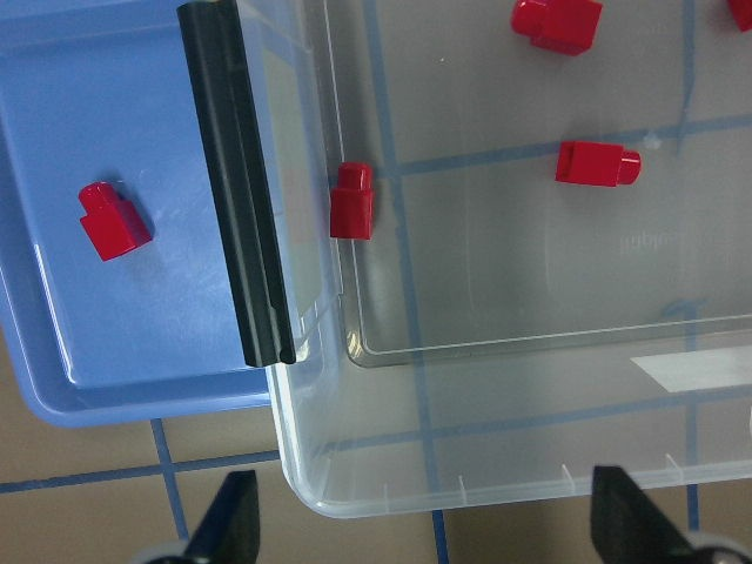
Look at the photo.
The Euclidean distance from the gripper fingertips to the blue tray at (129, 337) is 378 mm.
